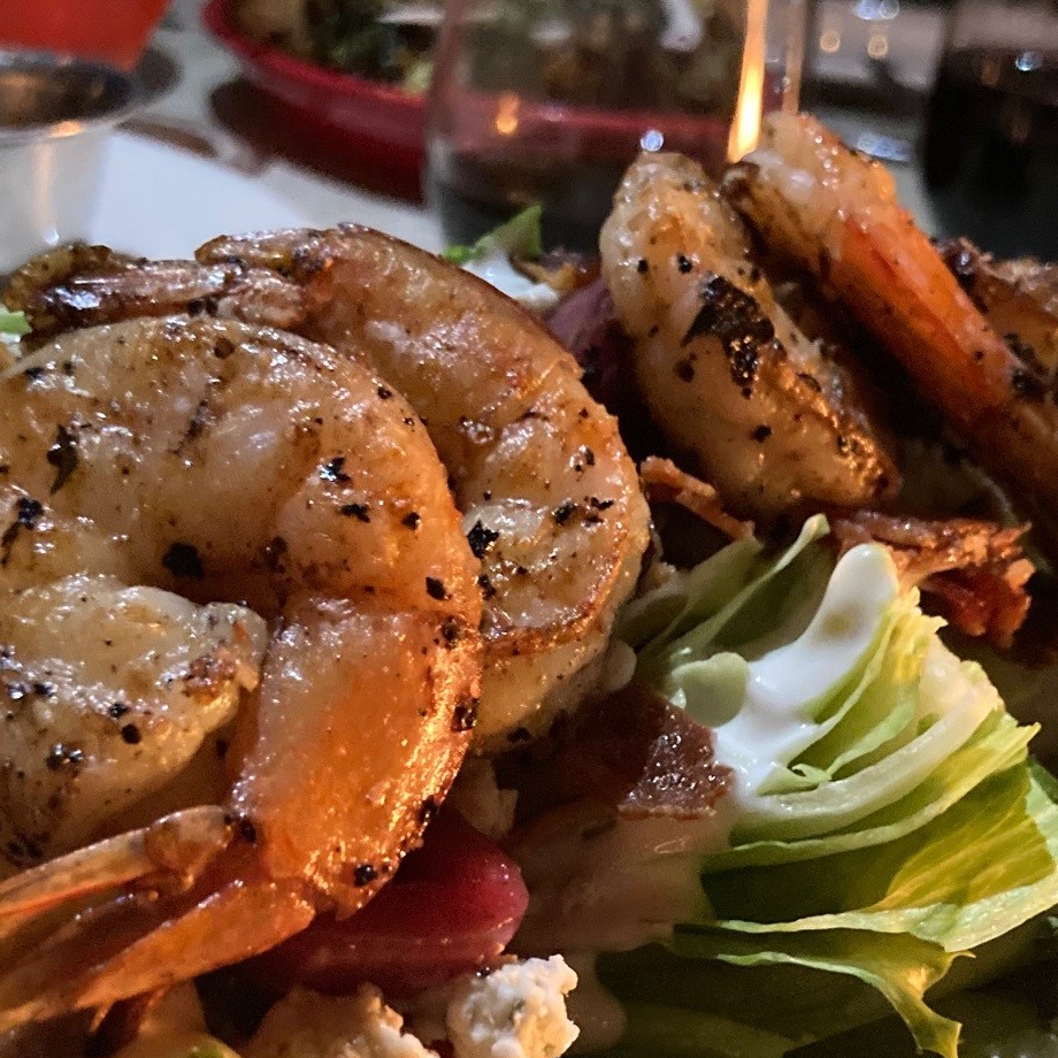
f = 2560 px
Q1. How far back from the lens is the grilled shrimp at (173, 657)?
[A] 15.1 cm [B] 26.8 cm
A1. B

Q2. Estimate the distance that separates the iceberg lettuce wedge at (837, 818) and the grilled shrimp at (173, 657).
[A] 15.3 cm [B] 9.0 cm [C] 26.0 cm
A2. B

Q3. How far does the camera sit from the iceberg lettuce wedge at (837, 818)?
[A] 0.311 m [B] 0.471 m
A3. A

